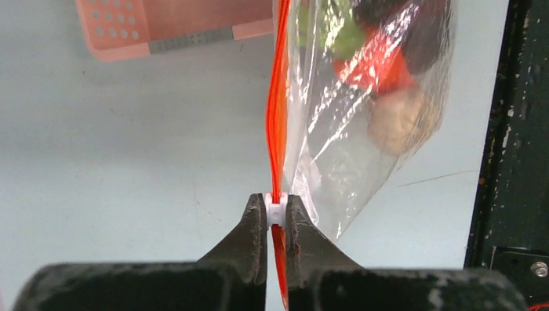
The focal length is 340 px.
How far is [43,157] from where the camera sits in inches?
18.86

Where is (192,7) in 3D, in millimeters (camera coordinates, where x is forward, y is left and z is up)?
(358, 86, 156)

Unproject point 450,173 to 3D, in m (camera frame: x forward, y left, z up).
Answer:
(0.326, -0.174, -0.018)

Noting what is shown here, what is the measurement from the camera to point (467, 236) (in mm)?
337

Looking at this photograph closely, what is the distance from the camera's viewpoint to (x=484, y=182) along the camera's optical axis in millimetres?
319

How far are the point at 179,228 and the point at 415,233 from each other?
286 mm

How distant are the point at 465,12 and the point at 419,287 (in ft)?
1.084

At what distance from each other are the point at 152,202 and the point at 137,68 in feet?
0.553

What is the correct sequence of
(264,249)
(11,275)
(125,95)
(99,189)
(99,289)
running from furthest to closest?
(11,275) → (99,189) → (125,95) → (264,249) → (99,289)

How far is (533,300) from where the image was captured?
0.326 m

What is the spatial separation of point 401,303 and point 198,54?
0.373 meters

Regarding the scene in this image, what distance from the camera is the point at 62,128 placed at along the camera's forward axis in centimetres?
45.5

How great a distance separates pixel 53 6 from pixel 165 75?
167 mm

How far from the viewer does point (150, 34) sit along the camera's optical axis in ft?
1.238

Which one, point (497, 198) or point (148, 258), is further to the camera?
point (148, 258)

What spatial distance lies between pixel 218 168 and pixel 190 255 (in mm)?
134

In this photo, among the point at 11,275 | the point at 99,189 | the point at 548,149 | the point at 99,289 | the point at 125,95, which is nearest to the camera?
the point at 99,289

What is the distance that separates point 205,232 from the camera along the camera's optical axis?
428mm

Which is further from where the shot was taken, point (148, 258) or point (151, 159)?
point (148, 258)

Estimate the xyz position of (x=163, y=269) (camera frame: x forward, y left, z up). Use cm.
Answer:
(3.4, 1.1, -1.1)

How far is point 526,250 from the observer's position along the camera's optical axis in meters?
0.320

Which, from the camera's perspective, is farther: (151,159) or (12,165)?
(12,165)

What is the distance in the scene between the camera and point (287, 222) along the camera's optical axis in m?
0.111
